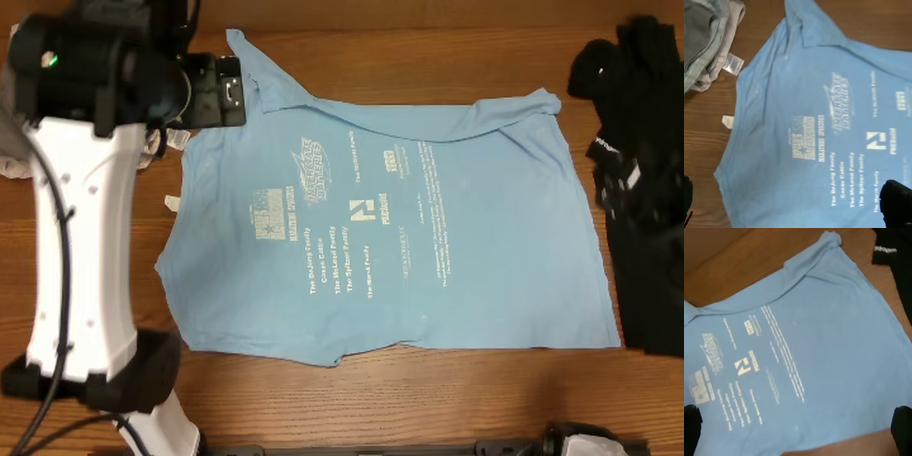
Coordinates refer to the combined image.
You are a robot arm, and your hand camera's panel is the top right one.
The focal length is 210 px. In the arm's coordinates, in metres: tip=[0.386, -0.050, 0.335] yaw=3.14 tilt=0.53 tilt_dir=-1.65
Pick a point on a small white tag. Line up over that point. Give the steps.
Small white tag: pixel (728, 121)
Going straight down, the gripper lands at: (780, 142)
Offset right in the image ≈ -0.111 m
Offset up in the image ≈ 0.043 m
Image right, in the arm's axes = (cos(yaw), sin(yaw)) = (cos(3.14), sin(3.14)) = (-1.000, 0.002)
Image up, in the arm's axes = (-sin(yaw), cos(yaw)) = (-0.002, -1.000)
Move = offset right × image right + offset up × image up = -0.111 × (-1.000, 0.002) + 0.043 × (-0.002, -1.000) = (0.111, -0.043) m
New position = tip + move = (0.386, -0.050) + (0.111, -0.043) = (0.497, -0.093) m
Distance to move = √(0.111² + (-0.043)²) = 0.119 m
Lined up to begin with (within 0.02 m)? 0.119 ≥ 0.02, so no
